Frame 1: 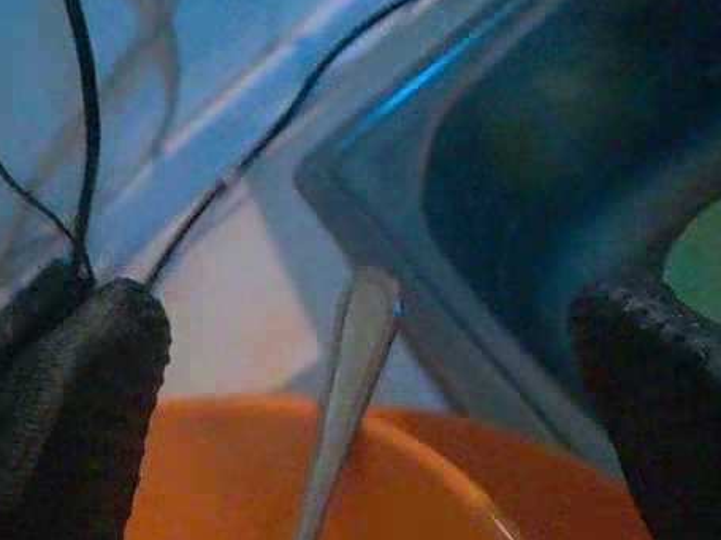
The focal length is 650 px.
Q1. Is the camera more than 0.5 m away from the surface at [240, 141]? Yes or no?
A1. No

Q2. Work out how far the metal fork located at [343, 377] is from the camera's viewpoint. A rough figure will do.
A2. It's roughly 0.14 m from the lens.

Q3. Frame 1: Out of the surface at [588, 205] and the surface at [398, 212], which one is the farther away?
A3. The more distant is the surface at [588, 205].

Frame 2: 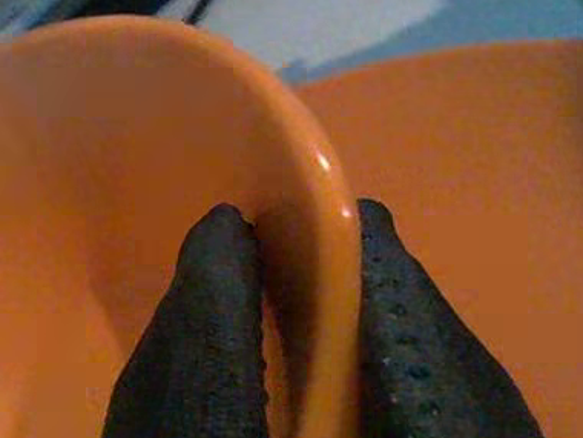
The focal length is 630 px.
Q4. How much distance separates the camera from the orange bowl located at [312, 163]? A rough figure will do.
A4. Estimated at 0.08 m.

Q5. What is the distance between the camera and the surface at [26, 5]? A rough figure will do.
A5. It's about 0.39 m away.

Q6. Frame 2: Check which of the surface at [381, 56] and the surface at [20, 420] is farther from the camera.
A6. That's the surface at [381, 56].

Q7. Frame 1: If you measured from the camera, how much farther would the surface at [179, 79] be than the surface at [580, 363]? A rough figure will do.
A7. Roughly 0.29 m farther from the camera.

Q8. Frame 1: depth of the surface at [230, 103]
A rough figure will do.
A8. The camera is 0.41 m from the surface at [230, 103].

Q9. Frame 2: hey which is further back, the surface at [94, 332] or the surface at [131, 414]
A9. It would be the surface at [94, 332].

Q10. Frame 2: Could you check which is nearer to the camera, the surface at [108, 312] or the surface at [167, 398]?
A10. It looks like the surface at [167, 398] is nearer.

